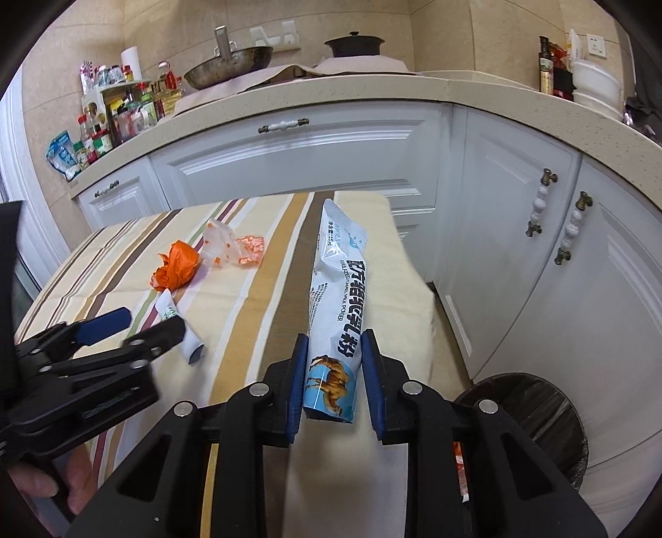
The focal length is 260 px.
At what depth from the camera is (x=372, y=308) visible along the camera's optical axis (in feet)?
0.613

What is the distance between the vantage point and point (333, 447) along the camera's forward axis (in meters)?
0.117

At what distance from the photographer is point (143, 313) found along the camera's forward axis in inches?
8.17

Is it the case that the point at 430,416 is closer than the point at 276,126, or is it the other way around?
the point at 430,416

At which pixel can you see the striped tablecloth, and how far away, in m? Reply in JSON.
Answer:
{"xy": [257, 314], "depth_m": 0.195}

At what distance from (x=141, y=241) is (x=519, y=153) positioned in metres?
0.658

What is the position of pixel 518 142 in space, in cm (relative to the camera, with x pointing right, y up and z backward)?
(31.5, 23.3, -30.2)

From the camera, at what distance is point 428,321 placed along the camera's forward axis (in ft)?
0.608

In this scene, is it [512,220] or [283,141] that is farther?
[283,141]

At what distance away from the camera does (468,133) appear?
457 millimetres

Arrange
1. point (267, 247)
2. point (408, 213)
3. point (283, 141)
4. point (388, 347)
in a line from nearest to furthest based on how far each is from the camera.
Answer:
point (388, 347)
point (267, 247)
point (283, 141)
point (408, 213)

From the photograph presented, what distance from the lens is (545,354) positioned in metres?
0.311

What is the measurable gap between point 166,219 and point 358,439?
452 millimetres

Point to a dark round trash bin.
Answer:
[533, 418]

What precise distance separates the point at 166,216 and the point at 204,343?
346 mm

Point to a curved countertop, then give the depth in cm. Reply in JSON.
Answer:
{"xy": [372, 95], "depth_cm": 45.1}

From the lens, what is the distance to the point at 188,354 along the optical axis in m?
0.159

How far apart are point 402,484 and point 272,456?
7.3cm

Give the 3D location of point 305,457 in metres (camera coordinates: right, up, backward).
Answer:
(-0.016, -0.098, -0.114)

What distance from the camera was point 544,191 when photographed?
25.5 cm
